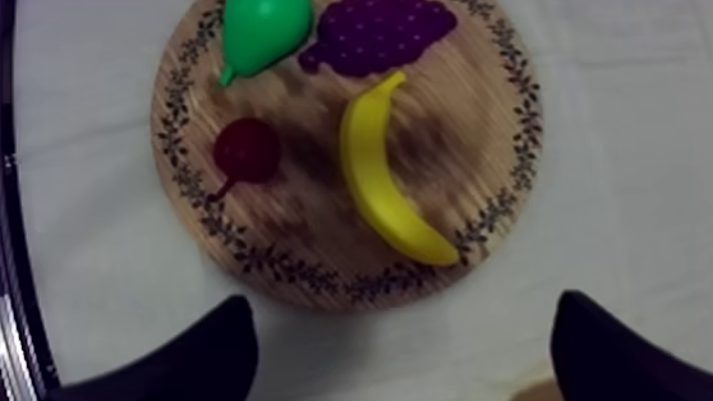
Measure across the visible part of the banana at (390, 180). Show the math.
Physical size ≈ 12.4 cm
Edge pixels: (364, 92), (414, 260)
Apparent size = sqrt((414 - 364)^2 + (260 - 92)^2) = 175 px
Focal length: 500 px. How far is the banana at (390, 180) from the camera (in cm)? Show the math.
Depth = focal length * physical size / apparent size = 500 * 12.4 / 175 = 35.4 cm
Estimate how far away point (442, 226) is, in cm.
37.4
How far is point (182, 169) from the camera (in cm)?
32.6
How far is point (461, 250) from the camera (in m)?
0.373
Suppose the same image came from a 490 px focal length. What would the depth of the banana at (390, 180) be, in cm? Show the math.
Depth = focal length * physical size / apparent size = 490 * 12.4 / 175 = 34.7 cm
